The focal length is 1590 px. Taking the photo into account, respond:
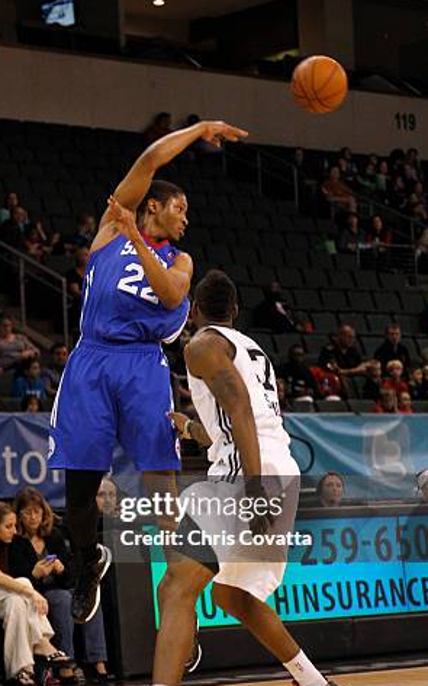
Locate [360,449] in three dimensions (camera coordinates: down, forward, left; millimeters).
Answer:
(955, 14258, -1311)

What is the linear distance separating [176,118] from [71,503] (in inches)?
786

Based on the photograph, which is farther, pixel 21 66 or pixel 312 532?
pixel 21 66

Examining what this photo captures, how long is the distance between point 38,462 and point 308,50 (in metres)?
18.3

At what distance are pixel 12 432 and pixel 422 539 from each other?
3.42 m

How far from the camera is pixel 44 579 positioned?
10614 millimetres

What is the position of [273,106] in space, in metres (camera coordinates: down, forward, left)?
(-4.05, 27.42, -1.02)

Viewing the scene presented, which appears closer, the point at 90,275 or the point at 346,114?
the point at 90,275

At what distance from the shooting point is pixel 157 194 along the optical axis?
22.7 ft

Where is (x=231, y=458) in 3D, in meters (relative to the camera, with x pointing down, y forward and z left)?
(0.45, 6.27, -0.07)

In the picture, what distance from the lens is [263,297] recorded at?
20322 mm

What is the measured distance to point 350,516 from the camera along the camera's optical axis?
39.0ft

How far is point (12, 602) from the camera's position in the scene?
10.2 m

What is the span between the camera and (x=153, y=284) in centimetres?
661

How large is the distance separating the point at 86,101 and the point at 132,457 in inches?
741

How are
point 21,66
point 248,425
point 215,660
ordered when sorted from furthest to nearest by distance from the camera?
point 21,66 → point 215,660 → point 248,425

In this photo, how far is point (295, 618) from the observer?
11259 mm

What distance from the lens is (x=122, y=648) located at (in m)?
10.5

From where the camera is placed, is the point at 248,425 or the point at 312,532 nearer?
the point at 248,425

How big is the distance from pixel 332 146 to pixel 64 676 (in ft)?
62.3

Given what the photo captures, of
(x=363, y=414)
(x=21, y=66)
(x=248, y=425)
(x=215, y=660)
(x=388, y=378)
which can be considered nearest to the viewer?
(x=248, y=425)

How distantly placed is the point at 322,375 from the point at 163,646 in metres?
11.9

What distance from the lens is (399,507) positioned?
12.1m
